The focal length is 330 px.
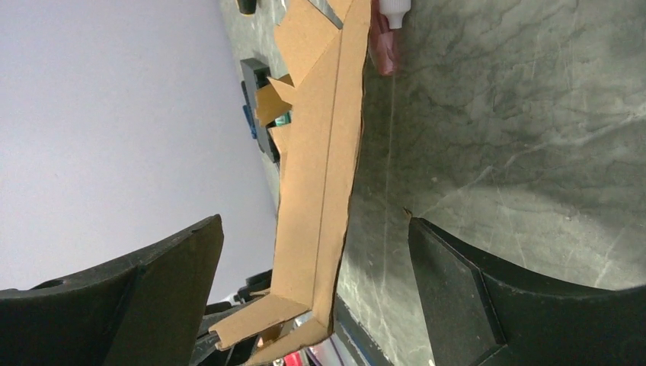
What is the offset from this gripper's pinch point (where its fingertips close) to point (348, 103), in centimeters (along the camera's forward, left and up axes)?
(2.0, -1.6, 5.9)

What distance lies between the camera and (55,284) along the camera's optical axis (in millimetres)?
73

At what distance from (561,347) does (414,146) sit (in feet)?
0.536

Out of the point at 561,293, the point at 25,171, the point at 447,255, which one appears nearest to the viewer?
the point at 561,293

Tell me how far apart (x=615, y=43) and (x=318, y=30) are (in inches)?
6.82

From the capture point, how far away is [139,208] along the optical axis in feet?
2.629

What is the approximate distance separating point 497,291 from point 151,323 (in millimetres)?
87

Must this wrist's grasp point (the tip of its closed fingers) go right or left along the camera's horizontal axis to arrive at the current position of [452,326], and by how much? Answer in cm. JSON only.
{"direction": "right", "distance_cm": 4.2}

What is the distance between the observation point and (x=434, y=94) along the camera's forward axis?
7.02 inches

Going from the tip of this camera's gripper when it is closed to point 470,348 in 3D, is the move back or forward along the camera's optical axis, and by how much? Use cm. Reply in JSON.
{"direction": "back", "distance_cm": 6.5}

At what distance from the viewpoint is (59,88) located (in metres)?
0.705

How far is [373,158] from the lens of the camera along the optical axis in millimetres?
269

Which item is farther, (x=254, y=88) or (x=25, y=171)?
(x=25, y=171)

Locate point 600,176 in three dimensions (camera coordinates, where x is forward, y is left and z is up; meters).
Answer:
(0.113, -0.094, 0.002)

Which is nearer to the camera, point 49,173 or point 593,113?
point 593,113

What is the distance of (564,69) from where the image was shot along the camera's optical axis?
114 mm

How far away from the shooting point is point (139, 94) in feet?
2.498

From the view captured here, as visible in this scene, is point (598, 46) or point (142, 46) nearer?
point (598, 46)

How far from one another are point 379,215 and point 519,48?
18.7 centimetres

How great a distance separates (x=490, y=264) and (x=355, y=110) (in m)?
0.098

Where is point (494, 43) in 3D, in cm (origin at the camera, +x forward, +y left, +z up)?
(13.6, -6.8, 5.7)

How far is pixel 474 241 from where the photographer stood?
184 mm

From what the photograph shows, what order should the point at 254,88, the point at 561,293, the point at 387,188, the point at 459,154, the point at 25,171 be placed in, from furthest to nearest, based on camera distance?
the point at 25,171 > the point at 254,88 > the point at 387,188 > the point at 459,154 > the point at 561,293

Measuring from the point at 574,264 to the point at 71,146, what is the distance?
90.7 centimetres

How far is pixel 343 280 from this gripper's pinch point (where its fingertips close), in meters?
0.356

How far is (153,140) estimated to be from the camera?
31.03 inches

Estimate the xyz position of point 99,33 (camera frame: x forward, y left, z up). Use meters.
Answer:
(0.714, 0.502, 0.324)
